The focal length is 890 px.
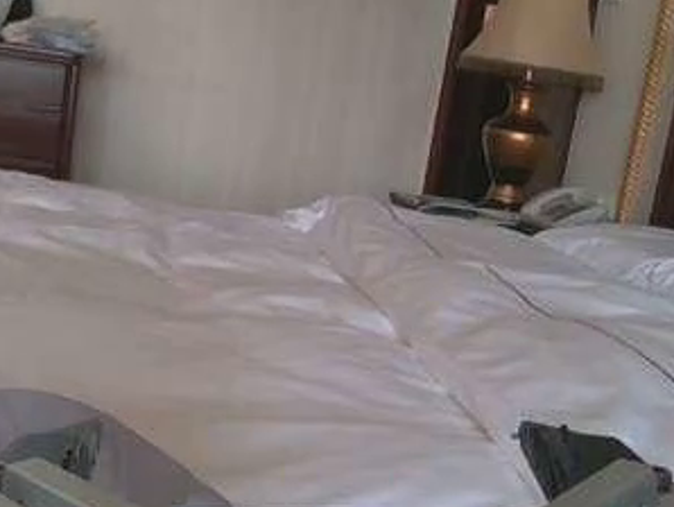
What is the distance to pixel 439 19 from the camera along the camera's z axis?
399.2cm

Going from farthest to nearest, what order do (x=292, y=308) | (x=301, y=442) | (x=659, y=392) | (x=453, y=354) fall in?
(x=292, y=308), (x=453, y=354), (x=659, y=392), (x=301, y=442)

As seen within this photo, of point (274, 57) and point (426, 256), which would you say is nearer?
point (426, 256)

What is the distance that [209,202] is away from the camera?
3914mm

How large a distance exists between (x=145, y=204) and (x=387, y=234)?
532 mm

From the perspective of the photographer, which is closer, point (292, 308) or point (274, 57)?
point (292, 308)

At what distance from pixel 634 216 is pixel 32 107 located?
209.1 cm

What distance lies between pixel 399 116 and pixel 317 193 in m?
0.51

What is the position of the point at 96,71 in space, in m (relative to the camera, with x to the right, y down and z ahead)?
(-1.023, -0.774, 3.673)

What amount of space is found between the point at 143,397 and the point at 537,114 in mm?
2205

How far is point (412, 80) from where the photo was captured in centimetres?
402.2

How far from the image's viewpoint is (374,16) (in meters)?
3.92

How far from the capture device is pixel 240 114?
3.87 m

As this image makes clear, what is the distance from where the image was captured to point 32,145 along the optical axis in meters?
3.20

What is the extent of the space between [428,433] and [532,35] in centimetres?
205.5

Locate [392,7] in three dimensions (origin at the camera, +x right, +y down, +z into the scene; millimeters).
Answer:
(240, -1090, 3930)

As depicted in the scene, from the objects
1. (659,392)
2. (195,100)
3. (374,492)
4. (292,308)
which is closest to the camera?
(374,492)

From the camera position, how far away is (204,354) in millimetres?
877

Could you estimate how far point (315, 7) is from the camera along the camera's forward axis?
3.85 meters

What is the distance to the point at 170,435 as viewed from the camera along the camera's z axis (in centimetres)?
69.0

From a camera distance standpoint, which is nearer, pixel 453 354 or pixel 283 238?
pixel 453 354

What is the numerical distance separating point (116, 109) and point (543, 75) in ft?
6.18

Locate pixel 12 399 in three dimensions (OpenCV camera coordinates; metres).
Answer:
(-0.178, 0.080, 0.474)
